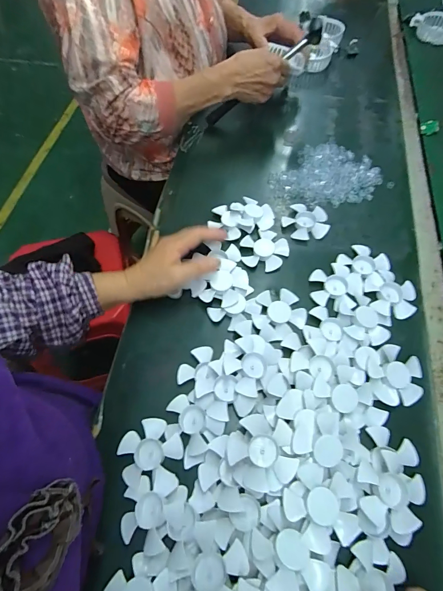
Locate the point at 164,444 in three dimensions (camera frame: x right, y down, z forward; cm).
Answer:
(-6.3, 16.5, 36.5)

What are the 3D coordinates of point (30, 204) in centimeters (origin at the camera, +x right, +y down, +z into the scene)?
(-100.2, -47.5, 173.1)

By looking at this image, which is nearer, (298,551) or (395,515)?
(298,551)

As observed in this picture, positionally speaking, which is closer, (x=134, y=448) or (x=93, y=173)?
(x=134, y=448)

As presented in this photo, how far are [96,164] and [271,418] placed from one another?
1887 millimetres

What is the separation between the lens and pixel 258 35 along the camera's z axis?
0.647m

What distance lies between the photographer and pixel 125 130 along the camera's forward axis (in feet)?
1.842

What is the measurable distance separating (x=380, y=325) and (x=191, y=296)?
0.256m

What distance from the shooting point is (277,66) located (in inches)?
21.51

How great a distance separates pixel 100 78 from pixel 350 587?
70.3 cm

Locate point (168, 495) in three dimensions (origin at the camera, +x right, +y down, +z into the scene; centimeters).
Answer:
(-5.6, 20.8, 34.4)

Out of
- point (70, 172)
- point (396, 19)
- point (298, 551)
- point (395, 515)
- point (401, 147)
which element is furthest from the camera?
point (70, 172)

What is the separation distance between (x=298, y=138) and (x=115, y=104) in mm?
330

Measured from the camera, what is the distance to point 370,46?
0.810 metres

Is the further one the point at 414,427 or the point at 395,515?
the point at 414,427

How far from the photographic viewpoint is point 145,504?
13.49 inches

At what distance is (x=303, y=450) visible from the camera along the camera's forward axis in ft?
1.101

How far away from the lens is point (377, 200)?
546mm

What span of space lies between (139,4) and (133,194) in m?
0.388

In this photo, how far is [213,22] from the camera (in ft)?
2.058

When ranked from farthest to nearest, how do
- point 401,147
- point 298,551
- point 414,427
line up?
1. point 401,147
2. point 414,427
3. point 298,551

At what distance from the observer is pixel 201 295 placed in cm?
45.0

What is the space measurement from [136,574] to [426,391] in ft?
1.212
